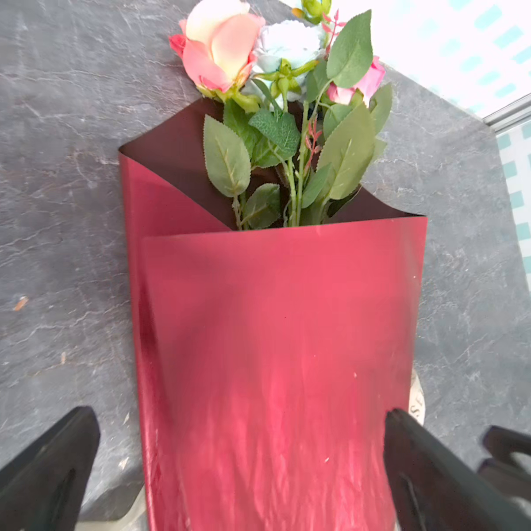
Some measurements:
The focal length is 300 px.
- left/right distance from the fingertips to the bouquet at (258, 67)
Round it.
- 0.02 m to the right.
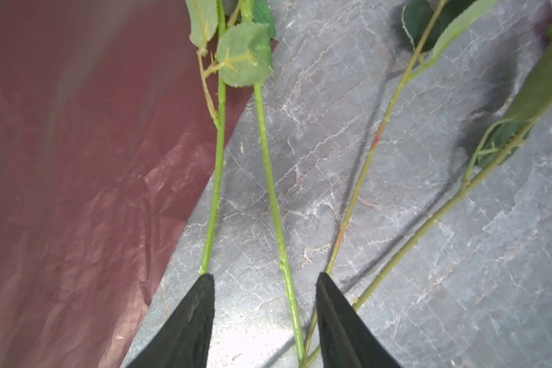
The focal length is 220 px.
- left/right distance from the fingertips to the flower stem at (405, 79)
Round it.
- 0.10 m to the right.
